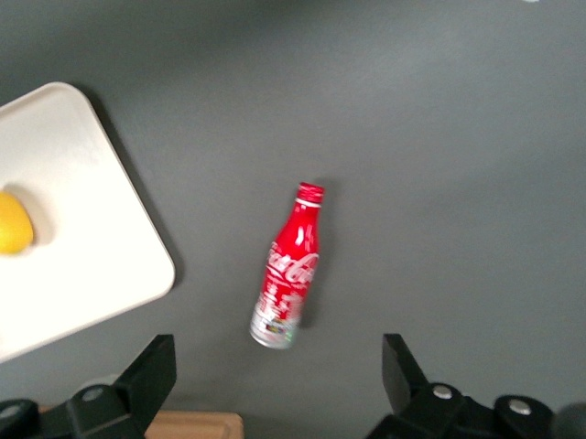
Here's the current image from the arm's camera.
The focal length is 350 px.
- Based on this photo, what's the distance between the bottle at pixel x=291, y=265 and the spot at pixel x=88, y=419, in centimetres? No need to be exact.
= 28
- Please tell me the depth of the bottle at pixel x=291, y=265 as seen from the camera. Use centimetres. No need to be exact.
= 36
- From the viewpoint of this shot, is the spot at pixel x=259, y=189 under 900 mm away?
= Yes
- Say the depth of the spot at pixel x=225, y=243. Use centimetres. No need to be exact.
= 41
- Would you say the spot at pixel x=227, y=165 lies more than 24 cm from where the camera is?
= Yes
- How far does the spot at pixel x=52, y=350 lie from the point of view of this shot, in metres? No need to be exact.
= 0.45
